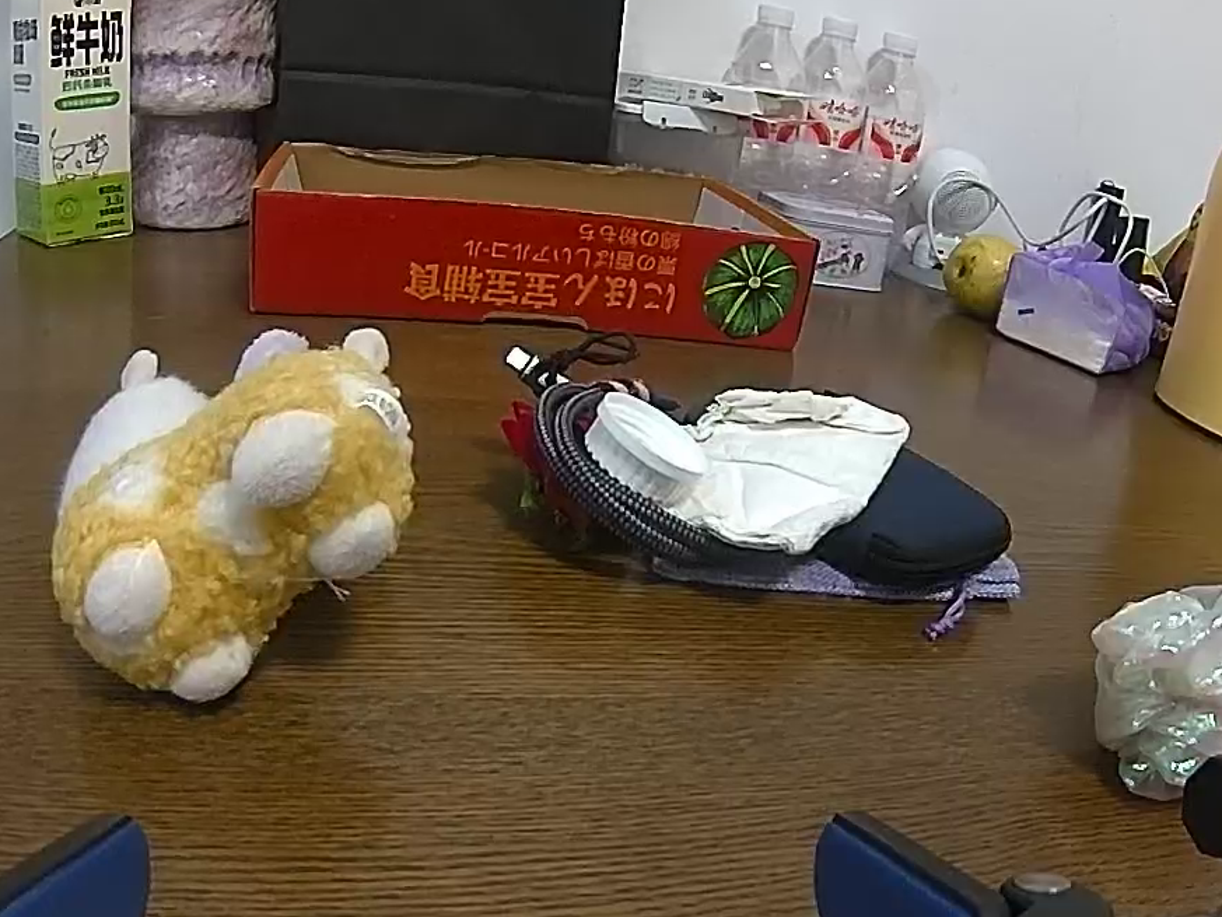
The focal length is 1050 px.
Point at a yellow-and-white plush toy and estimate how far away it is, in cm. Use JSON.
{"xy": [205, 513], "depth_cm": 23.6}
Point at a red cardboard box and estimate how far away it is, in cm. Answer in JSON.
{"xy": [375, 235], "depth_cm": 54.5}
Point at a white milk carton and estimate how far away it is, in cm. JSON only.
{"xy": [72, 2], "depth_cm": 61.4}
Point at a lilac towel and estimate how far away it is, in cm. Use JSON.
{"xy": [780, 576], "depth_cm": 34.2}
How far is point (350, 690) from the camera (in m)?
0.277
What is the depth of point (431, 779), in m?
0.249
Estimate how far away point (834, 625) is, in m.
0.328
